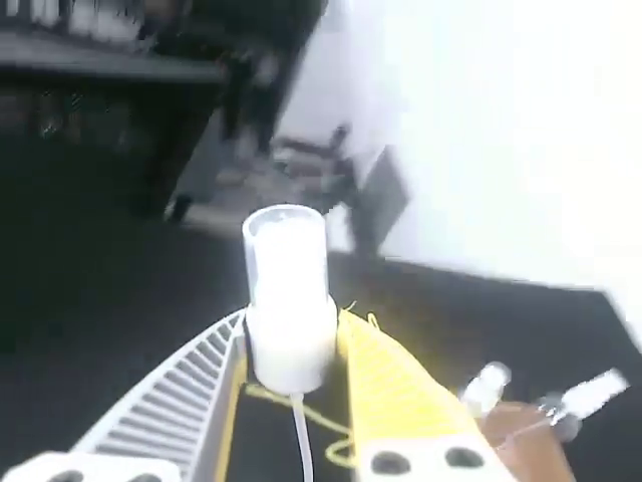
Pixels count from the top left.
depth check: the point at (558, 49) vs the point at (178, 253), which is farther the point at (558, 49)
camera to the point at (339, 94) distance pls roughly 187.7 cm
Any idea how far the point at (574, 414) is from the point at (339, 94)? roughly 164.4 cm
How far away does the point at (574, 414) sit from the point where this was shot? roughly 41.2 cm
Tell me if the point at (624, 107) is nearer to the camera than 100 cm. (Y/N) Y
How much distance lies between the point at (558, 49) and the point at (278, 153), point to point? roughly 128.2 cm
